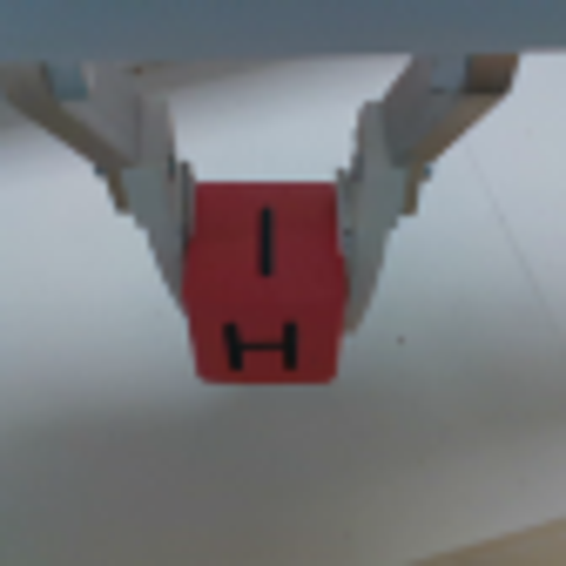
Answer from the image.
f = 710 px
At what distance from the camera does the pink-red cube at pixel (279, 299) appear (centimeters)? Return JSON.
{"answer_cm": 17.8}
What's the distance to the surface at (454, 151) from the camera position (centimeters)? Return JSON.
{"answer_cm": 27.0}
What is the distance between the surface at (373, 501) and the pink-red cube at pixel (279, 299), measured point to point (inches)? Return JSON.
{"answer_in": 2.9}
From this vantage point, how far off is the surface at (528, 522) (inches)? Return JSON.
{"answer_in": 8.0}
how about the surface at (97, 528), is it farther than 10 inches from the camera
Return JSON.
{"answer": false}
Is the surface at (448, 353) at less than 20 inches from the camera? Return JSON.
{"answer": true}
